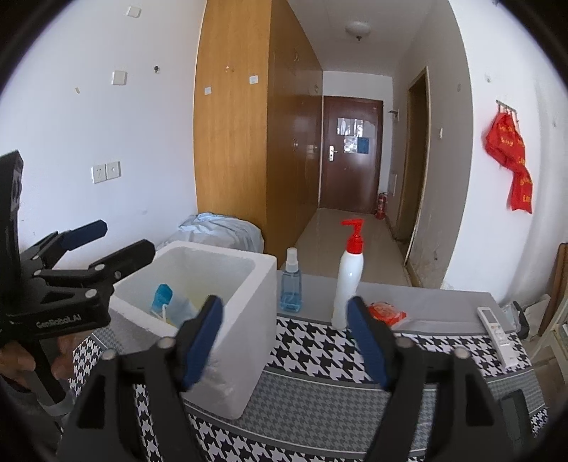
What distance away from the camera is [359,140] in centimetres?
324.3

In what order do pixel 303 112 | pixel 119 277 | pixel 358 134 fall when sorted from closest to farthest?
pixel 119 277 < pixel 303 112 < pixel 358 134

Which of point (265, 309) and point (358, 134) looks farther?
point (358, 134)

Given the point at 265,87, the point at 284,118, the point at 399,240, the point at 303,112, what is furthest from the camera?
the point at 399,240

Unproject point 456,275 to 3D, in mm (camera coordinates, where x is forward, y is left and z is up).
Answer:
(1100, -1144, -222)

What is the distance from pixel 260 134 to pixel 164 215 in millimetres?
817

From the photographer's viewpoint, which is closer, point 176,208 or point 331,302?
point 331,302

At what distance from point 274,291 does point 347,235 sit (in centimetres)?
261.2

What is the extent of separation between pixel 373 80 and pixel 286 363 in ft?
13.426

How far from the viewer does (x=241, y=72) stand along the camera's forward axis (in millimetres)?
1103

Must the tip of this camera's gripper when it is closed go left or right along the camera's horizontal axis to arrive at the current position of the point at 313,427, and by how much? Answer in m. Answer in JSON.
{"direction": "right", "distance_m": 0.036}

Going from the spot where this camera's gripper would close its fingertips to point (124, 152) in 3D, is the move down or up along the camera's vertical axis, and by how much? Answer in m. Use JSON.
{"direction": "up", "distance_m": 0.517}

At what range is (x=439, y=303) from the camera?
1.334 feet

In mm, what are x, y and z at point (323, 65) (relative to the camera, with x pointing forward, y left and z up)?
(2627, -645, 2864)

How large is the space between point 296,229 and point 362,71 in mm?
3000

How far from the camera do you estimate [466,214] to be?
95.1 cm

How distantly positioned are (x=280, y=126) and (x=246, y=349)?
158.0 centimetres

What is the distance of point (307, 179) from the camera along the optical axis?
2702 mm

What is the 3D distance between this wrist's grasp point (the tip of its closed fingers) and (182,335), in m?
0.067

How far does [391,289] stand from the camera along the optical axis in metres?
0.471

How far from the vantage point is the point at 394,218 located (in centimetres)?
272.9

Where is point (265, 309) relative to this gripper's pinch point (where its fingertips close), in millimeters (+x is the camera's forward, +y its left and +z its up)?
(130, 24, -46)

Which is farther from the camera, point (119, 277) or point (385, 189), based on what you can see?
point (385, 189)

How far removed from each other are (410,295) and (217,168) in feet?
4.632

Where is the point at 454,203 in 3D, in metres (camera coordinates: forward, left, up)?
(1.084, -1.109, 0.253)

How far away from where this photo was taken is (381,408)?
21.3 centimetres

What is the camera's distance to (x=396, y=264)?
6.715 ft
